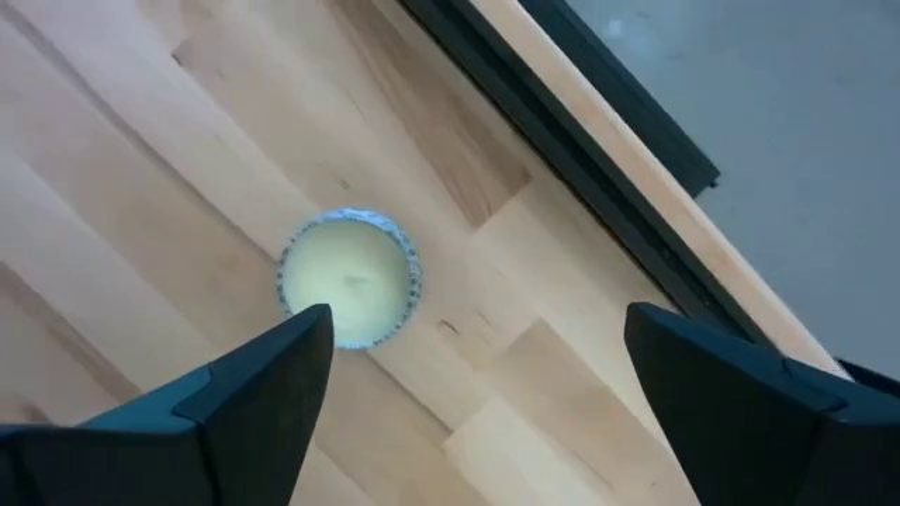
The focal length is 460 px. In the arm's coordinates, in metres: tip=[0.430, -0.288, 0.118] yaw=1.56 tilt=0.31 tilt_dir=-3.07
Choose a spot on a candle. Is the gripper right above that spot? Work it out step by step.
Candle: pixel (348, 264)
Where the gripper would land: (474, 278)
Error right in the image ≈ -0.055 m
Error up in the image ≈ 0.008 m
Image right, in the arm's axes = (cos(yaw), sin(yaw)) = (cos(1.56), sin(1.56)) = (0.011, 1.000)
Image up, in the arm's axes = (-sin(yaw), cos(yaw)) = (-1.000, 0.011)
Move = error right × image right + error up × image up = -0.055 × (0.011, 1.000) + 0.008 × (-1.000, 0.011) = (-0.009, -0.055) m
Goal = tip + move = (0.430, -0.288) + (-0.009, -0.055) = (0.421, -0.343) m
Distance to move = √((-0.009)² + (-0.055)²) = 0.056 m
Lined up (within 0.02 m)? 0.056 ≥ 0.02, so no
